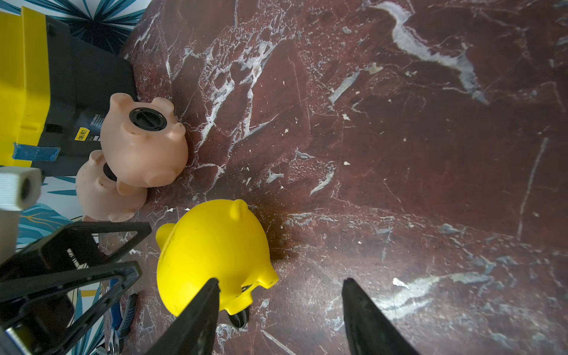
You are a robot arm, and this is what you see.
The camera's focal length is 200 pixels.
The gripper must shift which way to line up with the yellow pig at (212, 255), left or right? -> left
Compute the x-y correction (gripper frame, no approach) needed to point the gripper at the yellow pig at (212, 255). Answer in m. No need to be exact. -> left: 0.06 / down: 0.04
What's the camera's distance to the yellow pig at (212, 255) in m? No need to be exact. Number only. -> 0.17
